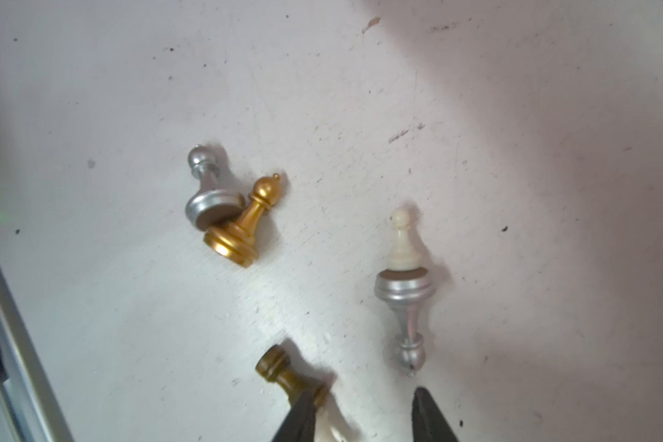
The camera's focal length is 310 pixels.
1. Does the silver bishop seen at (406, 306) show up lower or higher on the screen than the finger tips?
Higher
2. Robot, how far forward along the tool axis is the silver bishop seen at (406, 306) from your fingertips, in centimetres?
Approximately 3.5 centimetres
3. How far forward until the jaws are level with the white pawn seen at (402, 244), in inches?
Approximately 2.1 inches
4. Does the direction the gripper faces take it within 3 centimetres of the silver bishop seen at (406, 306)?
Yep
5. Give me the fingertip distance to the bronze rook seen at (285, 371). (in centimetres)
Approximately 5.4 centimetres
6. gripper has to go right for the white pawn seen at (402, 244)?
Yep
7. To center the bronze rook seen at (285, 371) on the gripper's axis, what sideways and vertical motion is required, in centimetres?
3.6 centimetres to the left / 2.5 centimetres down
